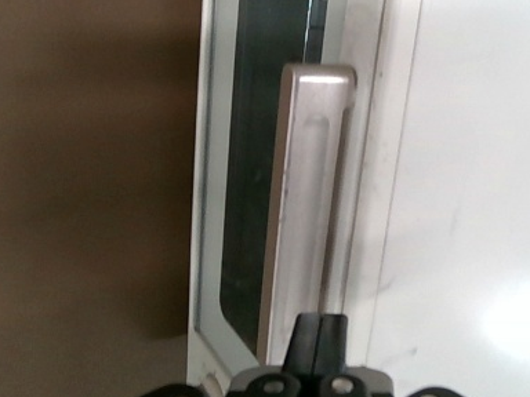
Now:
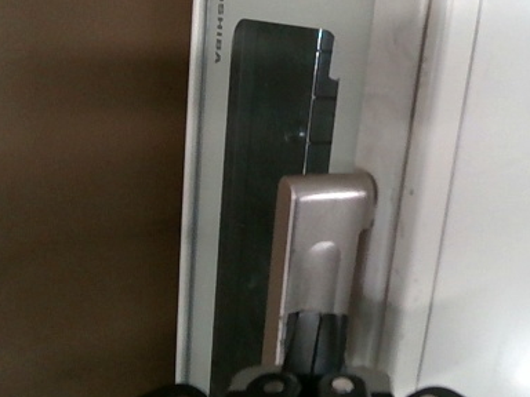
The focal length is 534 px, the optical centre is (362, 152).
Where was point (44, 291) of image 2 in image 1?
[79, 196]
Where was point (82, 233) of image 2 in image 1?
[110, 148]
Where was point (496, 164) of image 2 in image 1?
[448, 60]
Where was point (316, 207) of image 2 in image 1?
[311, 87]
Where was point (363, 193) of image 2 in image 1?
[346, 80]
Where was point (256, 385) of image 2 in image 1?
on the gripper
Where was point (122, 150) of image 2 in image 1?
[143, 77]
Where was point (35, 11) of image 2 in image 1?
out of view
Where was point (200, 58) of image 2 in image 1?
out of view
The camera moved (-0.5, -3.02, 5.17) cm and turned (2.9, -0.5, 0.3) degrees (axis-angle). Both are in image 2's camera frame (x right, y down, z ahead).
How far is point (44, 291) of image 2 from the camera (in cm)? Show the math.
Match in image 1: (79, 196)
Lens distortion: small
Without the rotation = (79, 196) rotated by (-2.9, 0.5, -0.3) degrees = (84, 225)
Parallax in y = 225 - 291 = -66 px
Pixels from centre = 225 - 152 = 73 px
Depth = (focal length × move down - pixels from centre × move ahead) / parallax = (534 × (-3.02) - 73 × 5.17) / (-66) = (-1612.68 - 377.41) / (-66) = -1990.09 / (-66) = 30.2 cm
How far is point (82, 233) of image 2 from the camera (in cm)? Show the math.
Match in image 1: (110, 148)
Lens distortion: small
Without the rotation = (110, 148) rotated by (-2.9, 0.5, -0.3) degrees = (115, 176)
Parallax in y = 176 - 233 = -57 px
Pixels from centre = 176 - 152 = 24 px
Depth = (focal length × move down - pixels from centre × move ahead) / parallax = (534 × (-3.02) - 24 × 5.17) / (-57) = (-1612.68 - 124.08) / (-57) = -1736.76 / (-57) = 30.5 cm
